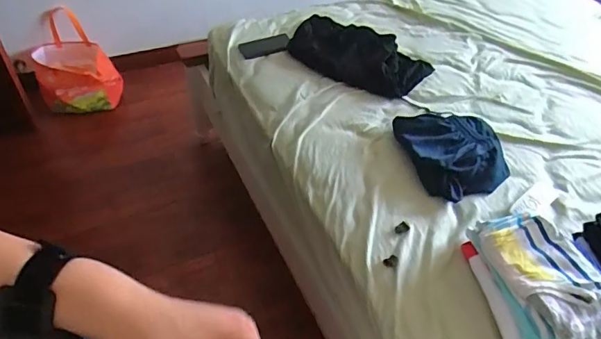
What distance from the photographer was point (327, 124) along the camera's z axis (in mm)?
1110

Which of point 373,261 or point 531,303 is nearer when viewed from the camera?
point 531,303

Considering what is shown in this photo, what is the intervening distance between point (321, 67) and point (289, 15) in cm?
27.8

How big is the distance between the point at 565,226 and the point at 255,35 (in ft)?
3.12

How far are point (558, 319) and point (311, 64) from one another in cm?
81.1

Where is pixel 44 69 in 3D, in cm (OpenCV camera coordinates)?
(-87.4, -34.3, 155.8)

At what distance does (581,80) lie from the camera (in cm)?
125.3

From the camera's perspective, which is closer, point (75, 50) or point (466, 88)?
point (466, 88)

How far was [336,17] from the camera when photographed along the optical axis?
4.634ft

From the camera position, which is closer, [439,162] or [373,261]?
[373,261]

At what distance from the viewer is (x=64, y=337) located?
1.008 feet

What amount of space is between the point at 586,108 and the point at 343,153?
654 mm

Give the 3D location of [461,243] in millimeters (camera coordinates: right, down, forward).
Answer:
(318, 146, 899)

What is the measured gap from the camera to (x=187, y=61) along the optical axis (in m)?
1.42

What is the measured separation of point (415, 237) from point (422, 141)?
0.25m

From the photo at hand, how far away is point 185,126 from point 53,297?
4.429ft

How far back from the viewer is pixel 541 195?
3.218 ft

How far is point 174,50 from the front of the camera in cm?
180.9

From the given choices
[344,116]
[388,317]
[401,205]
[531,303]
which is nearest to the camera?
[531,303]

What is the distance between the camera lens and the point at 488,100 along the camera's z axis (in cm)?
120.0

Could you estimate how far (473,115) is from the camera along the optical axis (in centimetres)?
115.3

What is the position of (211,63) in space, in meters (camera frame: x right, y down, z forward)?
(-0.260, -0.309, 1.332)

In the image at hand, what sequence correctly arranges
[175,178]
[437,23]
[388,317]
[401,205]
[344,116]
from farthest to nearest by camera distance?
[175,178] → [437,23] → [344,116] → [401,205] → [388,317]
